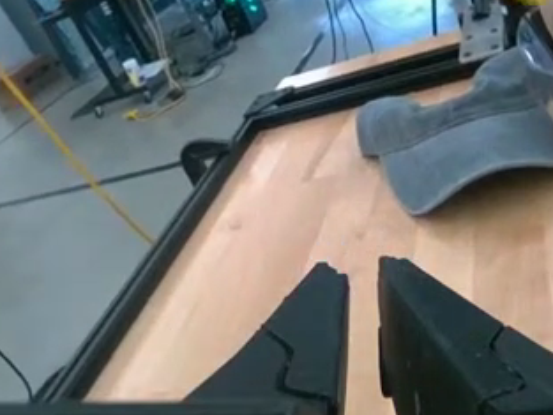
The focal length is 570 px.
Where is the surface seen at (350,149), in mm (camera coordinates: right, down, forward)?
(84, -66, 636)

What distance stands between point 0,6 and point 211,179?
5.72m

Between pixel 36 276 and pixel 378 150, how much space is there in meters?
2.65

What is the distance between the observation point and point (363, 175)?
22.84 inches

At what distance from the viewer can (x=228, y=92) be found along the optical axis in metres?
4.04

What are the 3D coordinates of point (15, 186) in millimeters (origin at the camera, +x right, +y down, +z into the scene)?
(-1910, -162, 4269)

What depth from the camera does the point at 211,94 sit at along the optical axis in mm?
4159

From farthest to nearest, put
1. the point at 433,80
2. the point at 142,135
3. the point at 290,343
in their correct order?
the point at 142,135, the point at 433,80, the point at 290,343

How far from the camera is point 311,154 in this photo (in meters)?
0.67

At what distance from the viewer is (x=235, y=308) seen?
0.49 m

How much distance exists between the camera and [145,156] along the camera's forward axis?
364.8 cm

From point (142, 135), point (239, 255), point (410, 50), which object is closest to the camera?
point (239, 255)

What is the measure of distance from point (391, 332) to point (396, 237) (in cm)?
38.6

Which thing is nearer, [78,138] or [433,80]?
[433,80]

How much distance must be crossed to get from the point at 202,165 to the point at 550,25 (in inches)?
18.34

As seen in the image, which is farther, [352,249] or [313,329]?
[352,249]

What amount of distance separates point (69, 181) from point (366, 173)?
3.60m

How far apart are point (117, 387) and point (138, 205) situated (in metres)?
2.67

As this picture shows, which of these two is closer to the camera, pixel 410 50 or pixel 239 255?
pixel 239 255

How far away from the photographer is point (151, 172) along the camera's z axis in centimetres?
337.6

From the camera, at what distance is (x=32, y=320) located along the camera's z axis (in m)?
2.52

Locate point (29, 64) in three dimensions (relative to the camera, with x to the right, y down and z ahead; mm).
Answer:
(-2436, -1420, 5672)

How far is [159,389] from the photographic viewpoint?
0.45 meters
